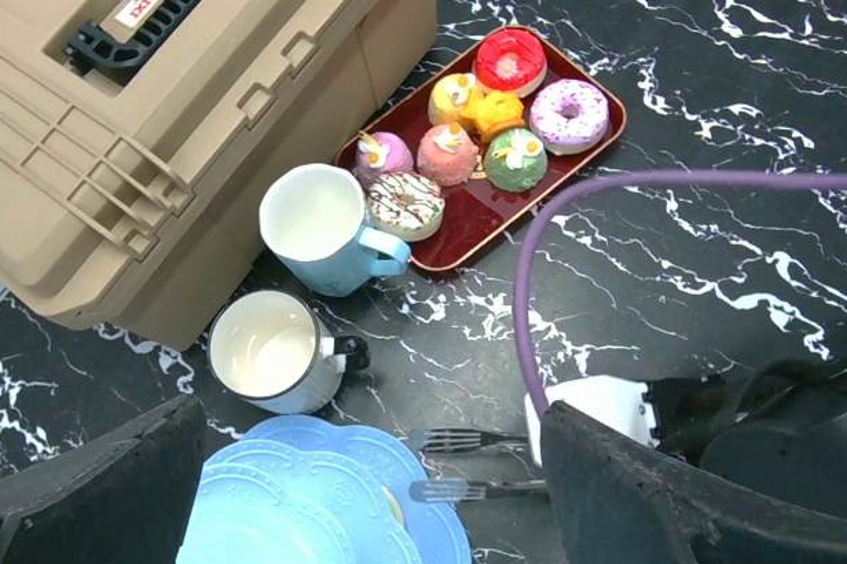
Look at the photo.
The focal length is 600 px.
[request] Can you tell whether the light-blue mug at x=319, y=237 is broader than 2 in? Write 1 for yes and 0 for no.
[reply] 1
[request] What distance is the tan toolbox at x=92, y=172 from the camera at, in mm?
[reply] Maybe 365 mm.
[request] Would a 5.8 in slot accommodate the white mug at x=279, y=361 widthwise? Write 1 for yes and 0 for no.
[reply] 1
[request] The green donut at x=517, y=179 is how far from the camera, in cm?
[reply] It's roughly 52.9 cm from the lens.
